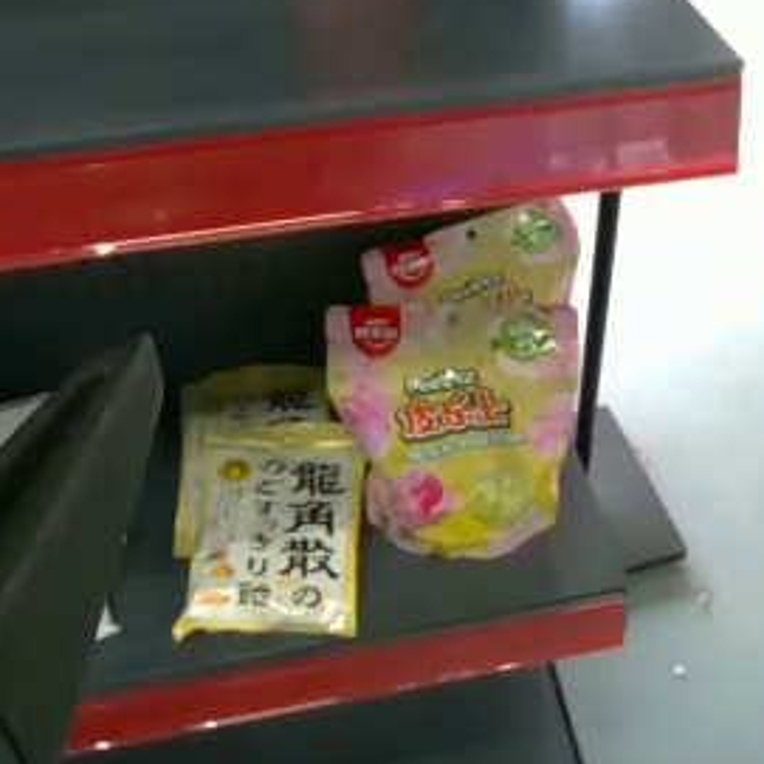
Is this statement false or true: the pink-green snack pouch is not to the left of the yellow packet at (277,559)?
true

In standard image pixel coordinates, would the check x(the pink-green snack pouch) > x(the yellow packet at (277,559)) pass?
yes

